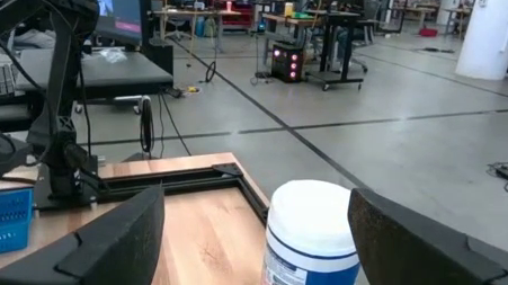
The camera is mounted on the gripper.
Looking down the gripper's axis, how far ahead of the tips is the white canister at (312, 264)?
Estimated 0.203 m.
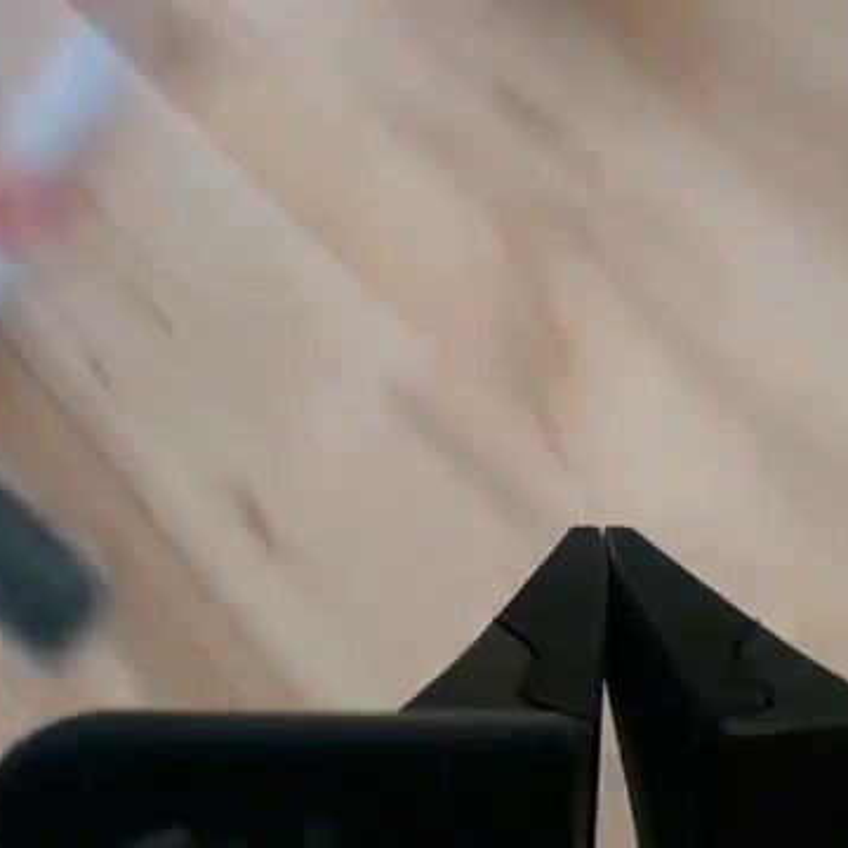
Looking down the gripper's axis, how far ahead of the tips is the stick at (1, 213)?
Estimated 0.199 m.
